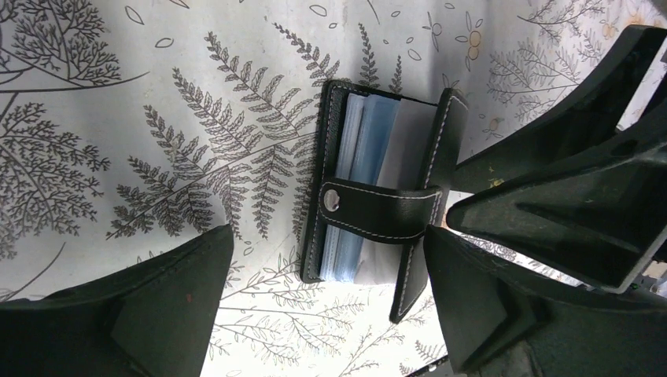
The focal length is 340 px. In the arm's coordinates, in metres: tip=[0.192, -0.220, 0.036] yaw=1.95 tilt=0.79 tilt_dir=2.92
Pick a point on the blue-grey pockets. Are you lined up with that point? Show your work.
Blue-grey pockets: at (370, 141)
Where the gripper would land if lowered straight down: (307, 219)
Gap right in the picture ≈ 0.029 m
Gap up in the picture ≈ 0.039 m
Picture right, in the arm's axes = (cos(yaw), sin(yaw)) = (cos(1.95), sin(1.95)) = (-0.370, 0.929)
Picture up, in the arm's axes = (-sin(yaw), cos(yaw)) = (-0.929, -0.370)
Move = gap right × picture right + gap up × picture up = 0.029 × (-0.370, 0.929) + 0.039 × (-0.929, -0.370) = (-0.047, 0.013) m
Target = tip + move = (0.192, -0.220) + (-0.047, 0.013) = (0.145, -0.207) m
Distance to move = √((-0.047)² + 0.013²) = 0.049 m
Lined up (within 0.02 m)? 0.049 ≥ 0.02, so no
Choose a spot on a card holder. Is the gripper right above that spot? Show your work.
Card holder: at (334, 157)
Where the gripper would land if lowered straight down: (307, 219)
Gap right in the picture ≈ 0.014 m
Gap up in the picture ≈ 0.031 m
Picture right, in the arm's axes = (cos(yaw), sin(yaw)) = (cos(1.95), sin(1.95)) = (-0.370, 0.929)
Picture up, in the arm's axes = (-sin(yaw), cos(yaw)) = (-0.929, -0.370)
Move = gap right × picture right + gap up × picture up = 0.014 × (-0.370, 0.929) + 0.031 × (-0.929, -0.370) = (-0.034, 0.002) m
Target = tip + move = (0.192, -0.220) + (-0.034, 0.002) = (0.158, -0.218) m
Distance to move = √((-0.034)² + 0.002²) = 0.034 m
Lined up (within 0.02 m)? 0.034 ≥ 0.02, so no
